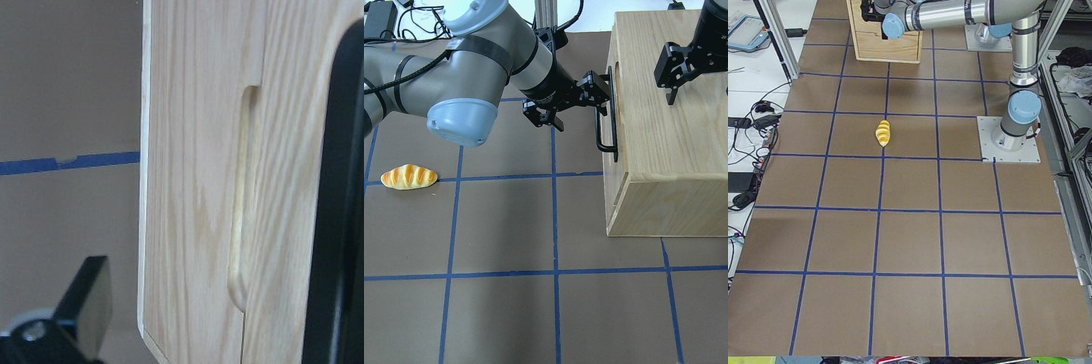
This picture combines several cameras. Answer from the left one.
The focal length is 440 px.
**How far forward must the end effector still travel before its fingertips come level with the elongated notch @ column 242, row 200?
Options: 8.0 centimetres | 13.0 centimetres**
8.0 centimetres

